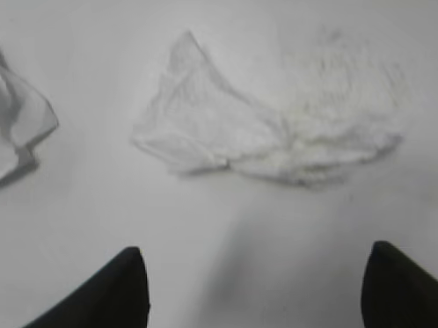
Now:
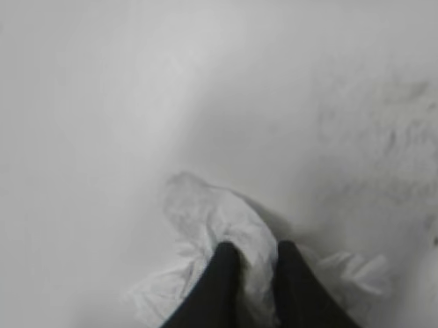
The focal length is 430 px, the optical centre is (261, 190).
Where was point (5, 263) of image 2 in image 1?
[102, 139]
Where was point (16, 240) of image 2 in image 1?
[109, 125]
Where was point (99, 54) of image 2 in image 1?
[159, 21]
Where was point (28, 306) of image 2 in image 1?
[113, 165]
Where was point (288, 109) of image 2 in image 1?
[257, 48]
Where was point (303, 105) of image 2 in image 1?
[265, 46]
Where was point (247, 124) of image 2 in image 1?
[235, 57]
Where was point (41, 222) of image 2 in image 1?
[124, 114]
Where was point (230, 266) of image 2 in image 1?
on the gripper
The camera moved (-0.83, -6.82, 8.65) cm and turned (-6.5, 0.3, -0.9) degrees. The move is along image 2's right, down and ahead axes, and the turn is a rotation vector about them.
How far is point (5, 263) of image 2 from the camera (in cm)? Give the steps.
Match in image 1: (102, 139)
Lens distortion: small
Corrected for the turn = (102, 139) rotated by (6.5, -0.3, 0.9) degrees = (97, 86)
Parallax in y = 86 - 263 = -177 px
Pixels from centre = 86 - 190 = -104 px
Depth = (focal length * move down - pixels from centre * move ahead) / parallax = (430 * (-6.82) - (-104) * 8.65) / (-177) = (-2932.6 - (-899.6)) / (-177) = -2033 / (-177) = 11.5 cm
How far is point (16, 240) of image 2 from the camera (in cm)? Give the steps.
Match in image 1: (109, 125)
Lens distortion: small
Corrected for the turn = (109, 125) rotated by (6.5, -0.3, 0.9) degrees = (104, 71)
Parallax in y = 71 - 240 = -169 px
Pixels from centre = 71 - 190 = -119 px
Depth = (focal length * move down - pixels from centre * move ahead) / parallax = (430 * (-6.82) - (-119) * 8.65) / (-169) = (-2932.6 - (-1029.35)) / (-169) = -1903.25 / (-169) = 11.3 cm
